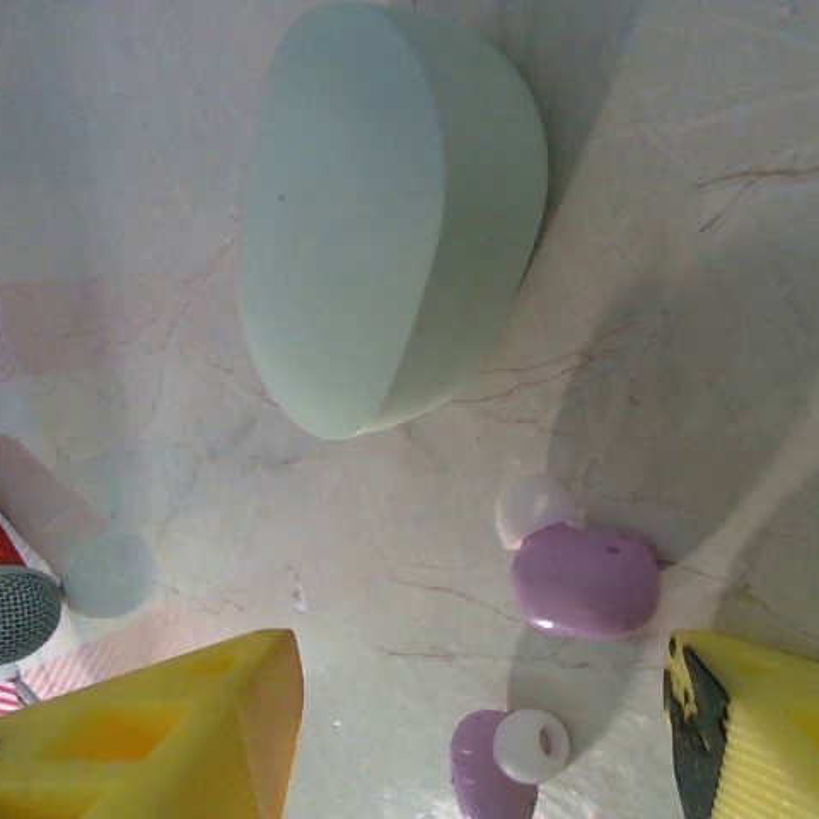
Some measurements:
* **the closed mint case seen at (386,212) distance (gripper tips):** 61 mm
